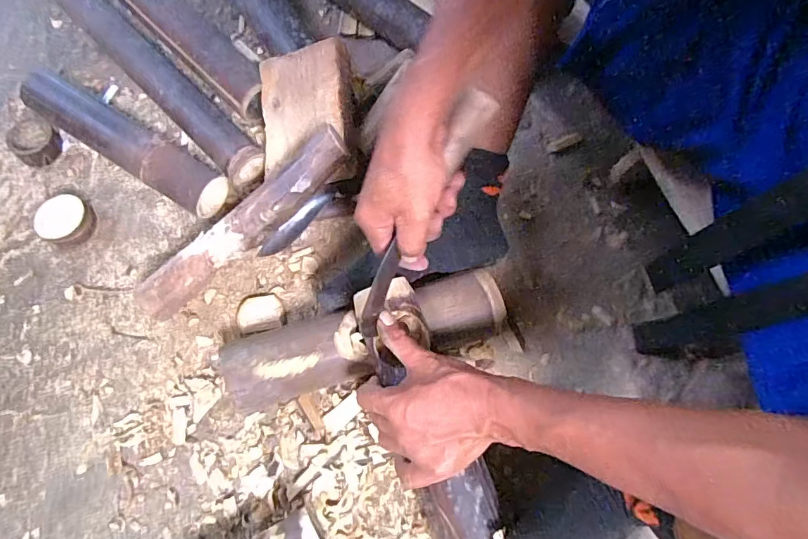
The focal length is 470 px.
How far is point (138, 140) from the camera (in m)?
0.574
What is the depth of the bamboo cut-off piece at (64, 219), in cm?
58.2
